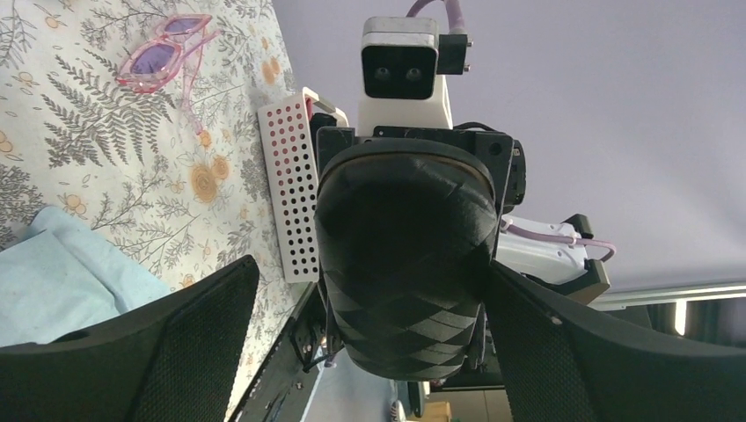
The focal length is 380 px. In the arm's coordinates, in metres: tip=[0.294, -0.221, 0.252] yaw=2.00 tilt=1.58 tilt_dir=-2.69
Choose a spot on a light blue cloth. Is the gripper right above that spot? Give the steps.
Light blue cloth: at (73, 283)
Where the gripper would land: left of the image
Error right in the image ≈ 0.041 m
Error up in the image ≈ 0.057 m
Image right, in the arm's axes = (cos(yaw), sin(yaw)) = (cos(2.00), sin(2.00)) = (-0.416, 0.909)
Image up, in the arm's axes = (-sin(yaw), cos(yaw)) = (-0.909, -0.416)
Move = error right × image right + error up × image up = 0.041 × (-0.416, 0.909) + 0.057 × (-0.909, -0.416) = (-0.069, 0.014) m
Target = tip + move = (0.294, -0.221) + (-0.069, 0.014) = (0.225, -0.207) m
Length of the move = √((-0.069)² + 0.014²) = 0.070 m
Lined up (within 0.02 m)? 0.070 ≥ 0.02, so no
